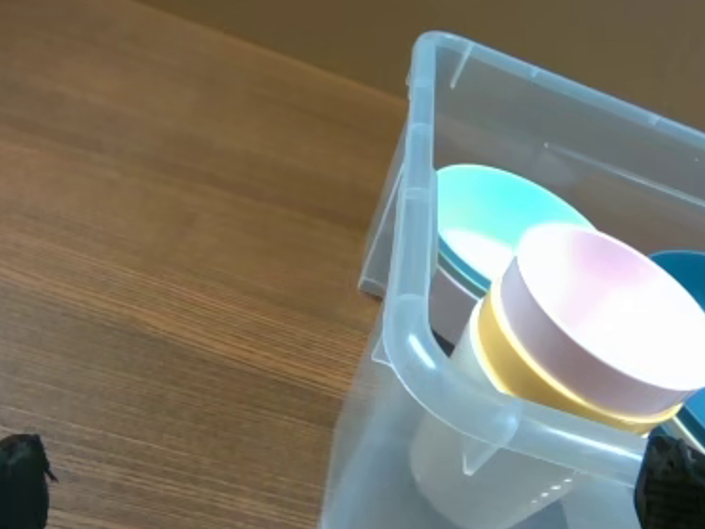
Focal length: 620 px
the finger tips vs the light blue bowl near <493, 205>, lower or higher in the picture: lower
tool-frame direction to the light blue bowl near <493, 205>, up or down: down
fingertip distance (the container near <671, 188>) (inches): 14.3
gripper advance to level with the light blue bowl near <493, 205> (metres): 0.280
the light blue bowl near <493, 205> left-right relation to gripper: right
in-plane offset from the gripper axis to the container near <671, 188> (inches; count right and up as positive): 8.0, -2.5
